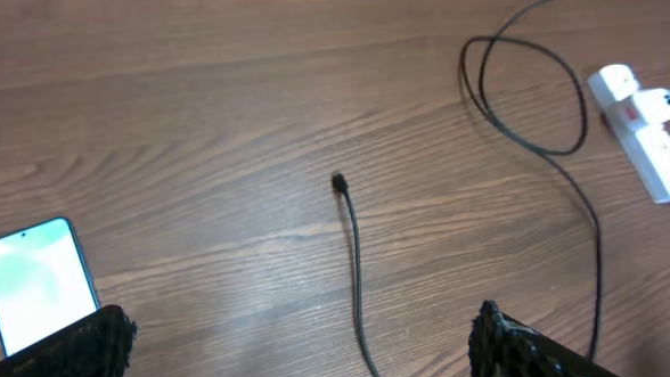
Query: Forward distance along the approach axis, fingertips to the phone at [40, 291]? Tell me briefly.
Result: About 176 millimetres along the axis.
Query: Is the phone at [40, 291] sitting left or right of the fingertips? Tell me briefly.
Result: From what I can see, left.
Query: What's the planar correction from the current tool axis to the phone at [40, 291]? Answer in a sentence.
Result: Move the gripper 229 millimetres to the left and 141 millimetres down.
